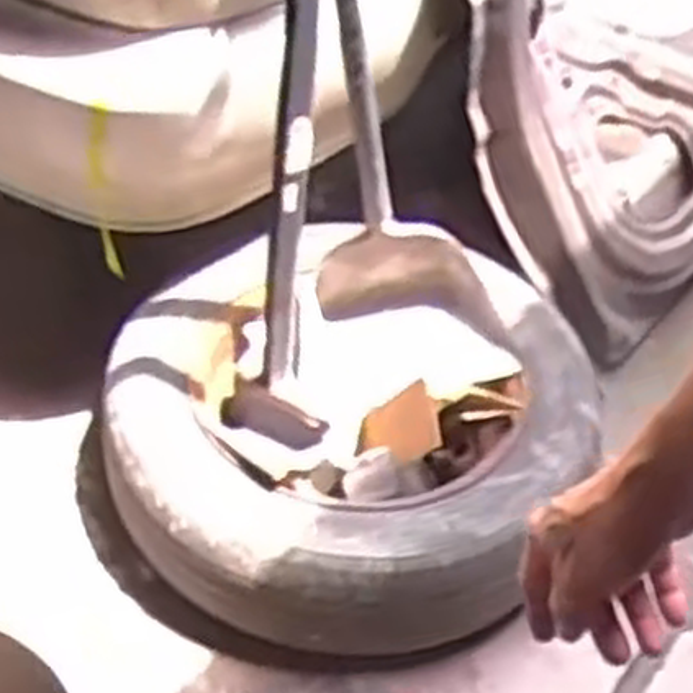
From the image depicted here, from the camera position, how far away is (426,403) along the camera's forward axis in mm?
1407

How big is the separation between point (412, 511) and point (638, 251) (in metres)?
0.593

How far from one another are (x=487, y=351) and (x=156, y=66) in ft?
1.677

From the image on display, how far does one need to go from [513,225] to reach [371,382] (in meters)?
0.284

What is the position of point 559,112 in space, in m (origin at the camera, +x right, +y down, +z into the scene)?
(0.273, -0.298, 1.621)

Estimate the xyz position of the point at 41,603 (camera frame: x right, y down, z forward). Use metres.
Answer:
(-0.358, 0.303, 1.441)

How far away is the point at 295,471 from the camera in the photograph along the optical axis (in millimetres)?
1385

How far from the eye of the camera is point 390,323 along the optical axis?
1.558m

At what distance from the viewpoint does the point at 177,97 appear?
1.333 m

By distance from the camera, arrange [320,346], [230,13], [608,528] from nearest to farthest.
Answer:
[608,528]
[230,13]
[320,346]

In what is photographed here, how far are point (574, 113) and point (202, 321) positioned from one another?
0.555 meters

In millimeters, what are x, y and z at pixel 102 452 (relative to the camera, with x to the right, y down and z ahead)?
(-306, 134, 1549)

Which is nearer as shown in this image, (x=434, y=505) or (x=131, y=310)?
(x=434, y=505)

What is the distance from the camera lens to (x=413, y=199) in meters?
1.551

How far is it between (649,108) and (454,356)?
47.6 cm

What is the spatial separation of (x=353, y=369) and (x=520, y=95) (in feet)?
1.323

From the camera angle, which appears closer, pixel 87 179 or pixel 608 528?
pixel 608 528

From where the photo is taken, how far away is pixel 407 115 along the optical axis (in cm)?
152.8

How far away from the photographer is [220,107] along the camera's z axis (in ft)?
4.461

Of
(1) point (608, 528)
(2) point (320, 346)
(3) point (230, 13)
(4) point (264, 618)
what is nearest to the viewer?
(1) point (608, 528)

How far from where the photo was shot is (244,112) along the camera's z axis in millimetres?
1383

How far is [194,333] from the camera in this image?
59.31 inches
